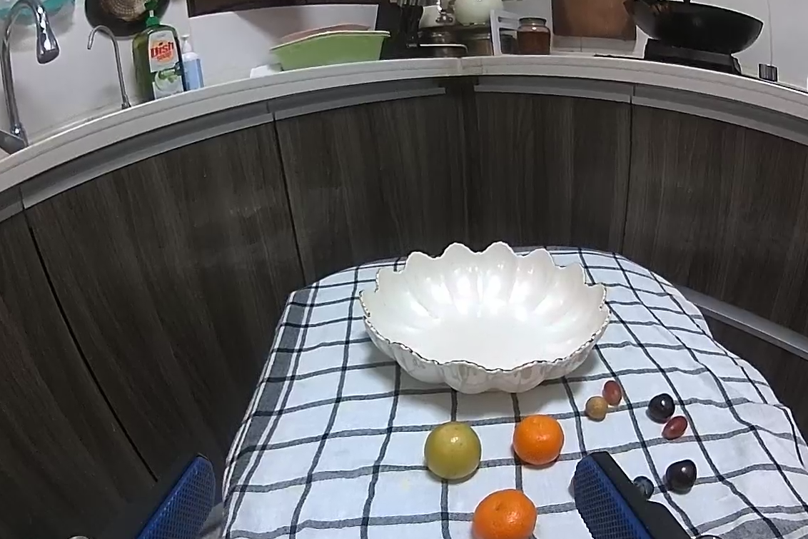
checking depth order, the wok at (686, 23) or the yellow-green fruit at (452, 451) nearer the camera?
yellow-green fruit

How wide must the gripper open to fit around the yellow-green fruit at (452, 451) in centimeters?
4.6

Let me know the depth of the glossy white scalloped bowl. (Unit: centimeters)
54.9

